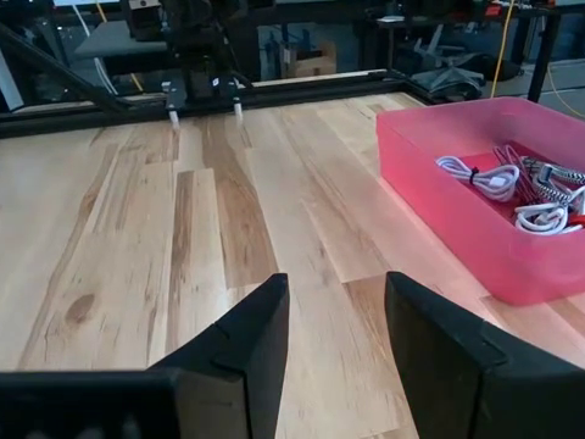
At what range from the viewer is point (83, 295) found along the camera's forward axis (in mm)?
316

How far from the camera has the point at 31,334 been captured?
28.4 centimetres

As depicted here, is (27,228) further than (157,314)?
Yes

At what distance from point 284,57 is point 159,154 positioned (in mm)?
3040

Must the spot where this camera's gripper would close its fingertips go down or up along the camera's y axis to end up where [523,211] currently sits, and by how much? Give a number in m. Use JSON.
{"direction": "up", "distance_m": 0.025}

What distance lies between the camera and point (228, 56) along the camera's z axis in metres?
0.671

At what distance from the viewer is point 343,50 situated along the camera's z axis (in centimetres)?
333.8

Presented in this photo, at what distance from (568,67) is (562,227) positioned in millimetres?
5076

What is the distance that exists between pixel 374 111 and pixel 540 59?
3.098 m

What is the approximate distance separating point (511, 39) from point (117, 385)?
4.371 meters

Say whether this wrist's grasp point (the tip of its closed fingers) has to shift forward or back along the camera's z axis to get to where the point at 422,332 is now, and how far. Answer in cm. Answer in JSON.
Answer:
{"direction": "back", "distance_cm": 3.1}

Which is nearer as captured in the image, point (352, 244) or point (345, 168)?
point (352, 244)

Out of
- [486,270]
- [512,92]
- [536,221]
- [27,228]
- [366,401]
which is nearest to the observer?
[366,401]

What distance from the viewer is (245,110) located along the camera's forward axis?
69.8 centimetres

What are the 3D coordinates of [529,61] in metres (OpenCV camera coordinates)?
(2.328, -1.551, 3.802)

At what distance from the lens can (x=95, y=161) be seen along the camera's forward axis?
0.544 m

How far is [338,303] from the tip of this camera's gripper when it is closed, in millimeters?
193

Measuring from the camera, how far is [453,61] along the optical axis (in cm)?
356.3

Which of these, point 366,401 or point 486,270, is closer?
point 366,401

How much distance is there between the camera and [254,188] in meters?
0.452

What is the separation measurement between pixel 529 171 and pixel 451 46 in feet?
12.058

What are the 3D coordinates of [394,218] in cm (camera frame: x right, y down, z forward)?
(9.9, -0.1, 38.4)

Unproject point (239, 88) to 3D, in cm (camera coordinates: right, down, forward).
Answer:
(-9.6, -23.8, 72.5)

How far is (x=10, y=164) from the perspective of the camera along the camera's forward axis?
1.814 ft

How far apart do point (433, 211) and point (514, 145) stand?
0.209 meters

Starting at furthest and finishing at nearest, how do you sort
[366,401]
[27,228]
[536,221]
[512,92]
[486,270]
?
[512,92] > [27,228] > [536,221] > [486,270] > [366,401]

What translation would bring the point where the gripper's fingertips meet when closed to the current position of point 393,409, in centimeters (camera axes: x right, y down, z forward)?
(4.3, 8.9, 11.3)
